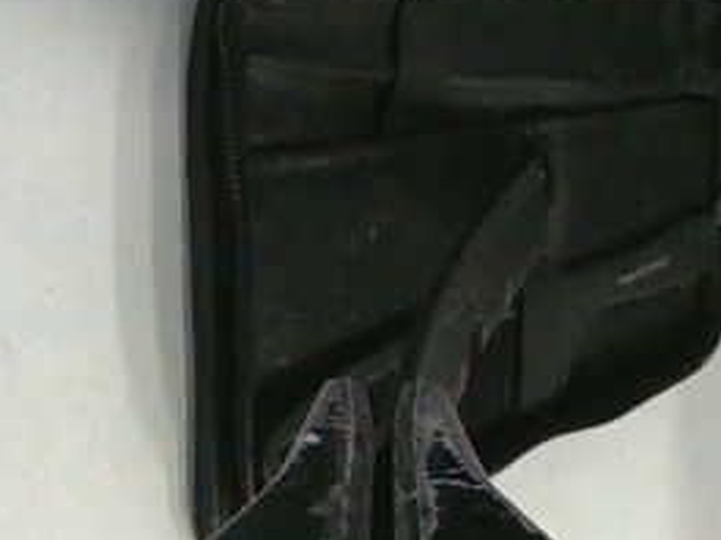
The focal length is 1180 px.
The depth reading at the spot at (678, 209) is 0.357 m.
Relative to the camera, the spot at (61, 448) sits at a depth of 0.213 m.
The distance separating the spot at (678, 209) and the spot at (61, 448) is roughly 0.214 m.
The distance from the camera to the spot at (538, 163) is 0.291 m.
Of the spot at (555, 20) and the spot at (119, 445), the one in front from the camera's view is the spot at (119, 445).
